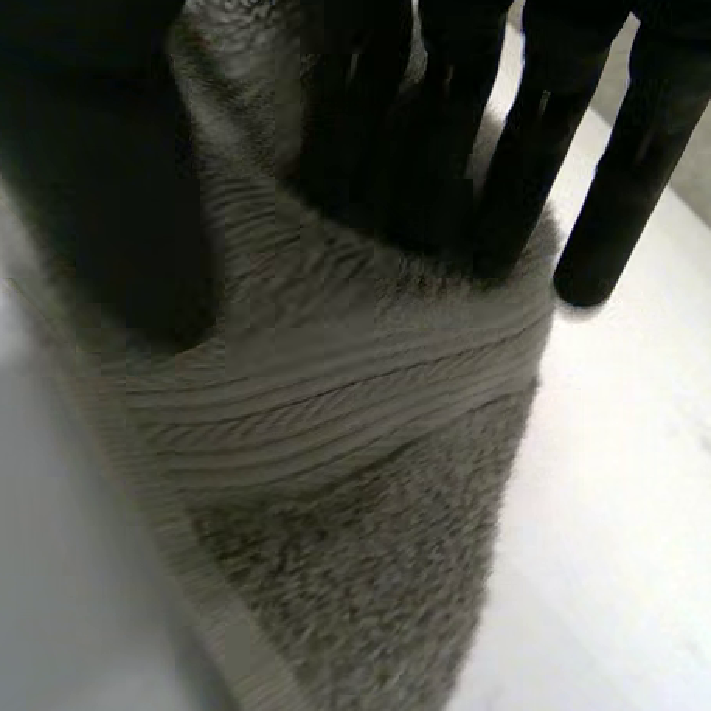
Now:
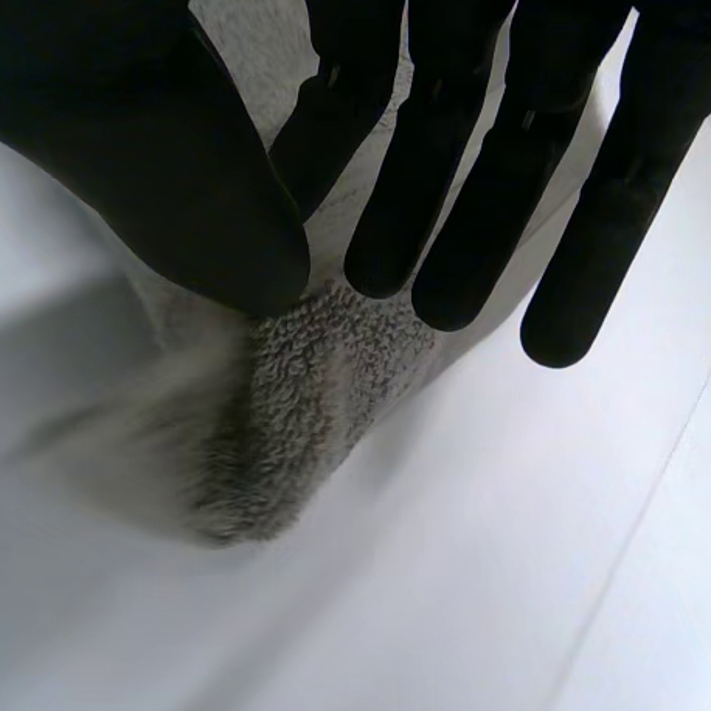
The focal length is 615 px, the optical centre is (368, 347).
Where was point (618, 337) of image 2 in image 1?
out of view
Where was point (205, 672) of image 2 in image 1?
out of view
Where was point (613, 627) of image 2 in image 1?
out of view
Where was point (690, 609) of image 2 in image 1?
out of view
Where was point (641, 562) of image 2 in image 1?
out of view
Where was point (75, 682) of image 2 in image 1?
out of view
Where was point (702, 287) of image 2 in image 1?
out of view
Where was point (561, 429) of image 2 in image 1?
out of view
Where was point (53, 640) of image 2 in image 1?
out of view
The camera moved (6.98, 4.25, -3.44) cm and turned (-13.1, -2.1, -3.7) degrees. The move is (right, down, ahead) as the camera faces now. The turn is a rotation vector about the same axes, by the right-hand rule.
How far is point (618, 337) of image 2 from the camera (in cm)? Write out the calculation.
In image 1: out of view, so can't triangulate
Estimated depth ≈ 31.2 cm
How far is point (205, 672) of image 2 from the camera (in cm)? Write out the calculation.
In image 1: out of view, so can't triangulate
Estimated depth ≈ 15.0 cm
